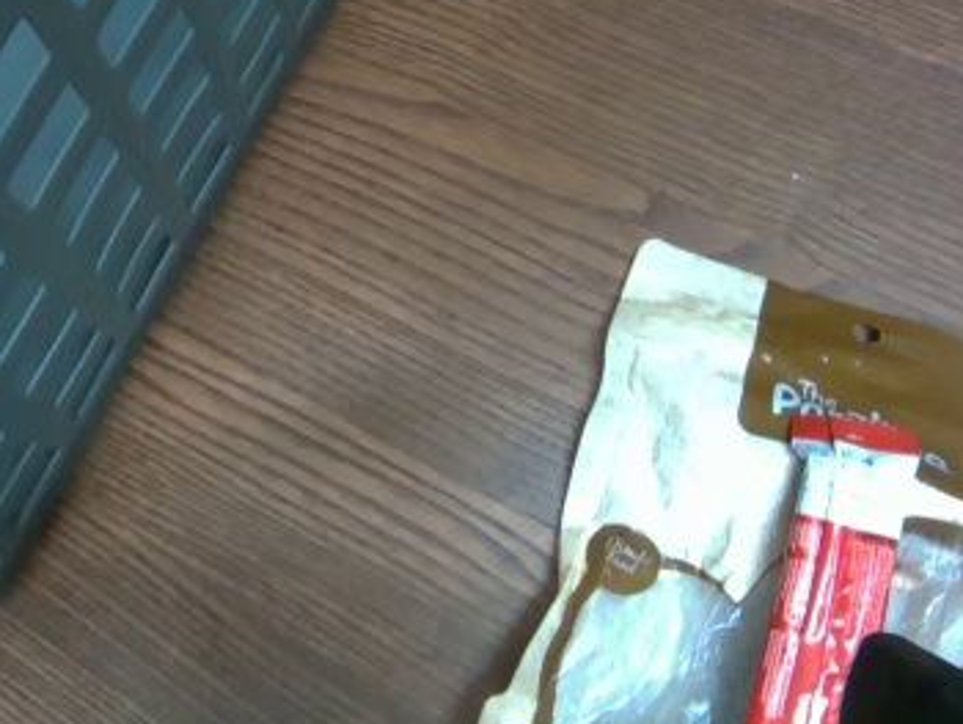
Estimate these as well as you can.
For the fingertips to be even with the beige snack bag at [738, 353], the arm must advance 19.6 centimetres.
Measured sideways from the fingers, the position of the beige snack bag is 12.7 centimetres right.
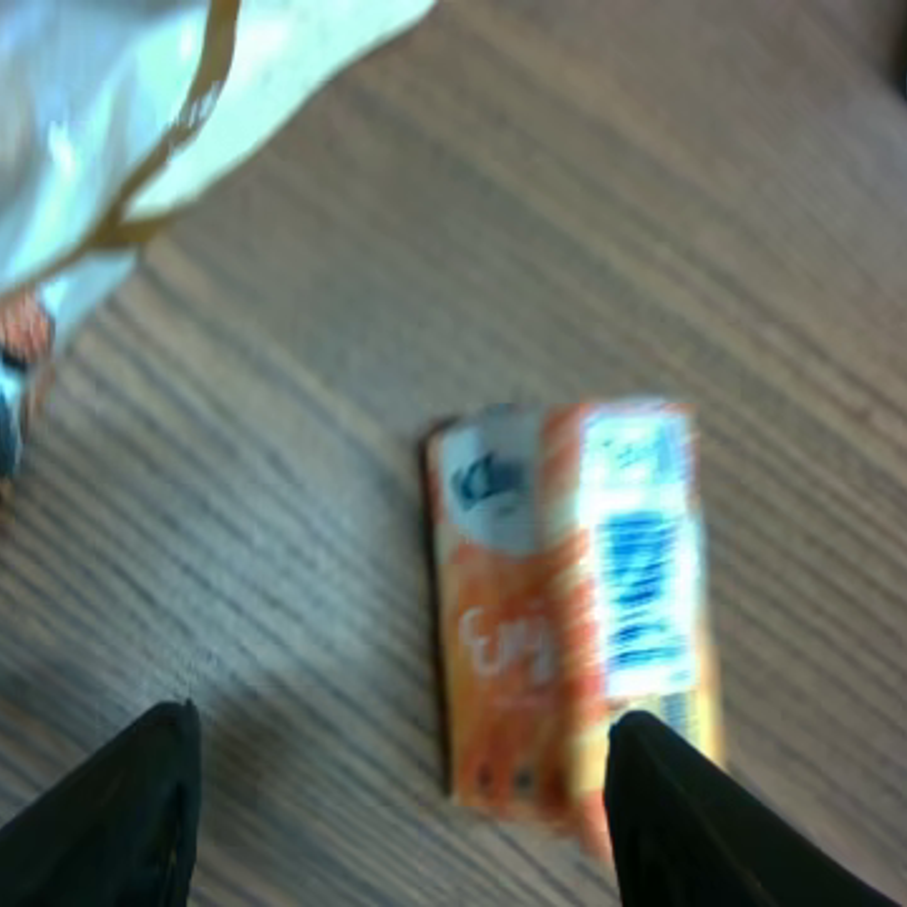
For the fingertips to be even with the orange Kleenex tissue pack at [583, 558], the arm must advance 4.2 centimetres.
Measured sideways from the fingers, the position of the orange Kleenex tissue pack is 2.8 centimetres right.
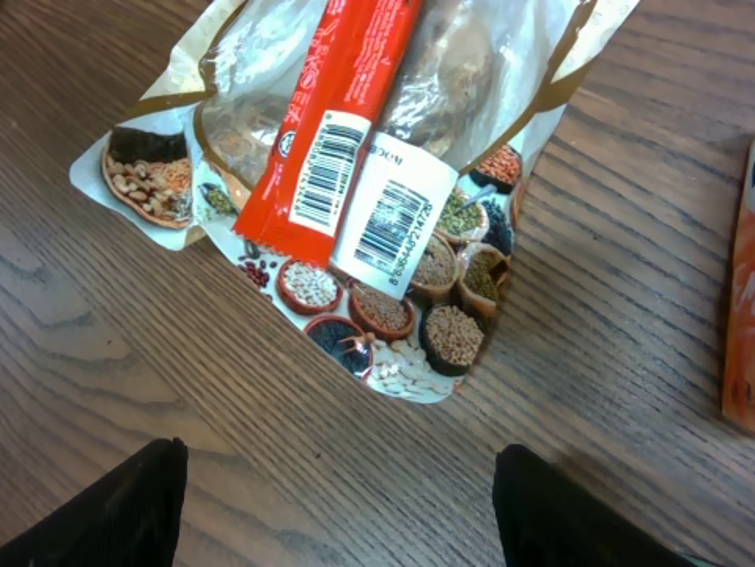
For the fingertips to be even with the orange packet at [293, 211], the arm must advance 6.8 centimetres.
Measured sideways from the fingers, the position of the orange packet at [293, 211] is 1.4 centimetres left.
